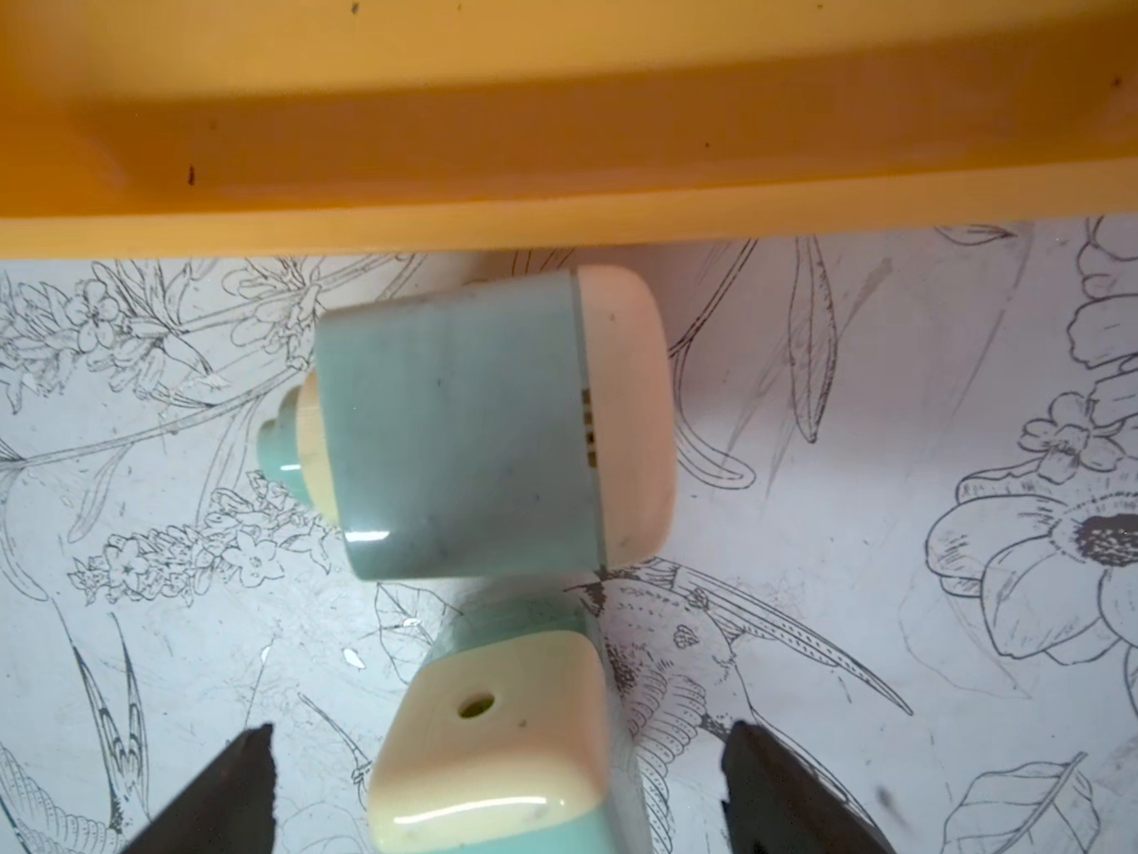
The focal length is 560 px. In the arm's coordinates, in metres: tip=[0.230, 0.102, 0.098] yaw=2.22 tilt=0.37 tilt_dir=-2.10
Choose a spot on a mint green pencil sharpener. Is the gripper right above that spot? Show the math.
Mint green pencil sharpener: pixel (491, 784)
Spot straight below the gripper: (545, 569)
Error right in the picture ≈ -0.004 m
Error up in the picture ≈ -0.014 m
Picture right, in the arm's axes = (cos(yaw), sin(yaw)) = (cos(2.22), sin(2.22)) = (-0.605, 0.797)
Picture up, in the arm's axes = (-sin(yaw), cos(yaw)) = (-0.797, -0.605)
Move = error right · picture right + error up · picture up = -0.004 · (-0.605, 0.797) + (-0.014) · (-0.797, -0.605) = (0.014, 0.005) m
Goal = tip + move = (0.230, 0.102) + (0.014, 0.005) = (0.244, 0.107) m
Distance to move = √(0.014² + 0.005²) = 0.015 m
Lined up (within 0.02 m)? 0.015 < 0.02, so yes
